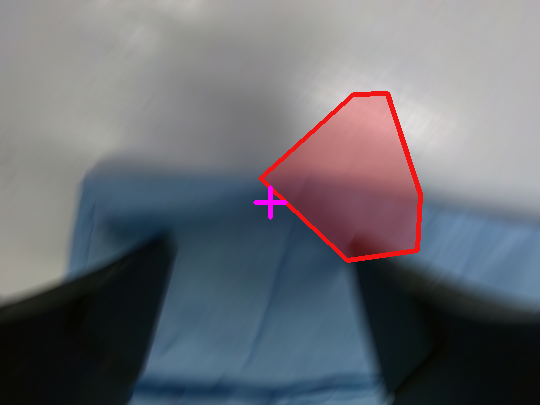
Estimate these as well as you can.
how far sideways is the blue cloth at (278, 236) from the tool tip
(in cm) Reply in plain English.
The lateral offset of the blue cloth at (278, 236) from the gripper fingertips is 0.9 cm to the right.
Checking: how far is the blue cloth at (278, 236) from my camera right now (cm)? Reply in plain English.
The photo places the blue cloth at (278, 236) at a depth of 15.2 cm.
